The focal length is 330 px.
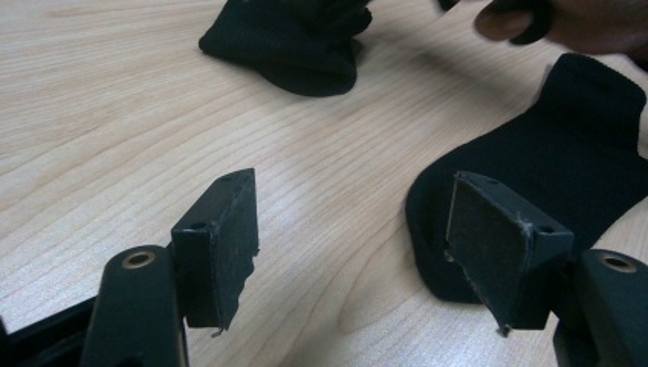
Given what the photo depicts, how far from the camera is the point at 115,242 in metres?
0.119

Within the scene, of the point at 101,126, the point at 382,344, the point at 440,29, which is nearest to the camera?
the point at 382,344

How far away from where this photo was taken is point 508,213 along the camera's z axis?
0.241 ft

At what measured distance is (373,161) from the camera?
172mm

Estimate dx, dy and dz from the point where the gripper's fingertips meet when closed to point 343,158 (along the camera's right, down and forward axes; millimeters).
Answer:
(0, -20, 55)

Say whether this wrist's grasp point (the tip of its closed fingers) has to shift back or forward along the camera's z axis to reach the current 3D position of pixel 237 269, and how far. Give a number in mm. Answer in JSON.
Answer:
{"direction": "back", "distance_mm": 31}

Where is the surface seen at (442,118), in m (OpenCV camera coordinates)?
(0.074, -0.041, 0.207)

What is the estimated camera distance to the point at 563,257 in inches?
2.62

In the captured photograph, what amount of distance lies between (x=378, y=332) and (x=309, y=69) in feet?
0.442

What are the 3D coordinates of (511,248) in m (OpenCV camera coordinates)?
(0.041, 0.014, 0.072)

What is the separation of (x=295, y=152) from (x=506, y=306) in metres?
0.114

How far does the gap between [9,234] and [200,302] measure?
9.2 centimetres

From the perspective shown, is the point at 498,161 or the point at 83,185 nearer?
the point at 83,185

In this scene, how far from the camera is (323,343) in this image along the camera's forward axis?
4.50 inches

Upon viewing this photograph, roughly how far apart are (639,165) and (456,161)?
0.428 ft

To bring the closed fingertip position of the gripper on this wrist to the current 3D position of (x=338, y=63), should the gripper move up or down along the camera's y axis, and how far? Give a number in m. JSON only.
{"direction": "up", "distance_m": 0.071}

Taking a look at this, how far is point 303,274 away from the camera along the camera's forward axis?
0.419 ft

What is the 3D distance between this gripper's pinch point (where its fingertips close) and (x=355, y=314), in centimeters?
4.2

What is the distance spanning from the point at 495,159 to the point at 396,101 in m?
0.068

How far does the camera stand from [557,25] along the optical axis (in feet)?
0.605

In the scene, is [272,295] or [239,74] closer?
[272,295]

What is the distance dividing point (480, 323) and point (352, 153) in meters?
0.095

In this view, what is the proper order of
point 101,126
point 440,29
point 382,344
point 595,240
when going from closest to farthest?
point 382,344, point 101,126, point 595,240, point 440,29

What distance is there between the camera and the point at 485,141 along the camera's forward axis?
20.0 centimetres

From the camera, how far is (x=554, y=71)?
26.6 cm

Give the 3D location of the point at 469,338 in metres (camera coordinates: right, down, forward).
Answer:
(0.056, 0.059, 0.127)

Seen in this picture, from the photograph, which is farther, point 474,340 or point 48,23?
point 48,23
